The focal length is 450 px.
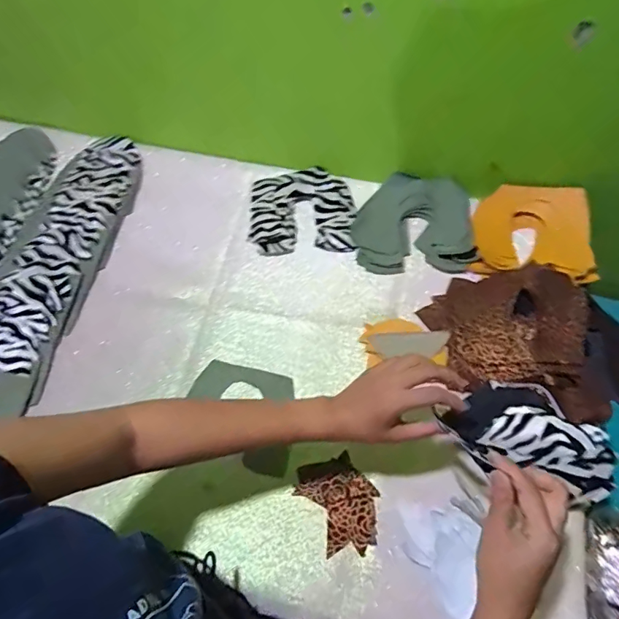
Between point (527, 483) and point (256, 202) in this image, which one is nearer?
point (527, 483)

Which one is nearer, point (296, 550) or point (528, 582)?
point (528, 582)

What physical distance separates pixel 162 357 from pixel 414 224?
1.390ft

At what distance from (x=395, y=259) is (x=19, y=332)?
0.54m

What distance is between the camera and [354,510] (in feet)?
1.73

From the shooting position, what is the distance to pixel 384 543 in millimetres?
513

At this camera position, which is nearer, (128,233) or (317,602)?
(317,602)

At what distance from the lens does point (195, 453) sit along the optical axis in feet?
1.35

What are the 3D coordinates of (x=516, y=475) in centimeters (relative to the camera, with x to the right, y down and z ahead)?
(16.7, 13.4, 36.5)

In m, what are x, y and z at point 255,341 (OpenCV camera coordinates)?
(-0.075, 0.045, 0.630)

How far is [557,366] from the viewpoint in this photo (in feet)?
1.81

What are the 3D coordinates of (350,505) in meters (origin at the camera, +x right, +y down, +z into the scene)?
(0.048, 0.229, 0.529)

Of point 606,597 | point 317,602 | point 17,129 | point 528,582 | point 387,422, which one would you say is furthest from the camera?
point 17,129

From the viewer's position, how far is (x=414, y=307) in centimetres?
64.4

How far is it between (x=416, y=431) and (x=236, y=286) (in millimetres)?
345

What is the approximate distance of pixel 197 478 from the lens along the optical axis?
21.78 inches

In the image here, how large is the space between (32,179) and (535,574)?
84.9 cm

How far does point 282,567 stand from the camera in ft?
1.67

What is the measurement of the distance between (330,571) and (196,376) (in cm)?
28.9

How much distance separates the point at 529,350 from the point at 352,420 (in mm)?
272

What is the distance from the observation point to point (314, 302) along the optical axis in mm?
655

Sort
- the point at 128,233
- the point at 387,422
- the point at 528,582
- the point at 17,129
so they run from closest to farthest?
the point at 528,582, the point at 387,422, the point at 128,233, the point at 17,129

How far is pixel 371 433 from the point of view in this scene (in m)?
0.43
